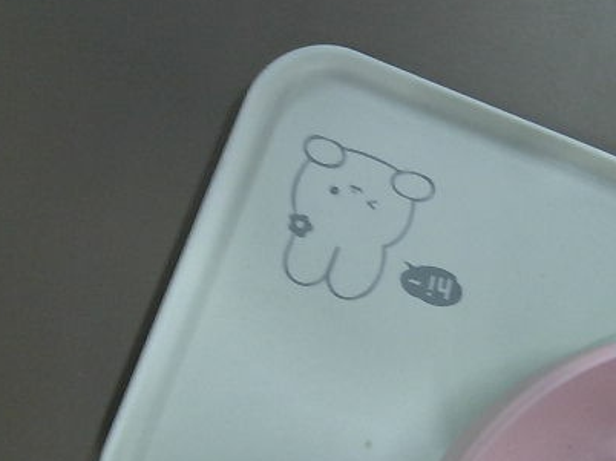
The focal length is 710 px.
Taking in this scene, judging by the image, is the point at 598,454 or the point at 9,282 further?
the point at 9,282

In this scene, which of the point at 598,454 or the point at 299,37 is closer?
the point at 598,454

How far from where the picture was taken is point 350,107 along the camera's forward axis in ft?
1.010

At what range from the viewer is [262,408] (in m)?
0.299

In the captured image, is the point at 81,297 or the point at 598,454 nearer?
the point at 598,454

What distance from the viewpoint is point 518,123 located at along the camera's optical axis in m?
0.308

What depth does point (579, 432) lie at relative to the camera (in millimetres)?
200

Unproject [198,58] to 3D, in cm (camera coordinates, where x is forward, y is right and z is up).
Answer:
(30.6, -4.6, 7.2)

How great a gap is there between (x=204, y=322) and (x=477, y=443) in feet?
0.474

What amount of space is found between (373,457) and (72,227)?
0.521 ft

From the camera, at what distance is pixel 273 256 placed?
303 millimetres

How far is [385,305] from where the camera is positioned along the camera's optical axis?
30.5 cm

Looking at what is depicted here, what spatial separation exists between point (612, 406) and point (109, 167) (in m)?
0.212

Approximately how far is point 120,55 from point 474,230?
0.547 feet

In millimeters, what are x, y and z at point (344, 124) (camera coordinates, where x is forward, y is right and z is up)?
(307, 16, 45)

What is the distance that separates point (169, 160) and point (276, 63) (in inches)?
2.36

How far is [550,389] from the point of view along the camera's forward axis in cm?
18.5

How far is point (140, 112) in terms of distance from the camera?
11.95 inches

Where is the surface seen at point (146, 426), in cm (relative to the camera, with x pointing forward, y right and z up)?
(29.4, -6.6, -8.1)

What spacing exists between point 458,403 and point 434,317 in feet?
0.128

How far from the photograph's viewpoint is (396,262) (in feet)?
1.005
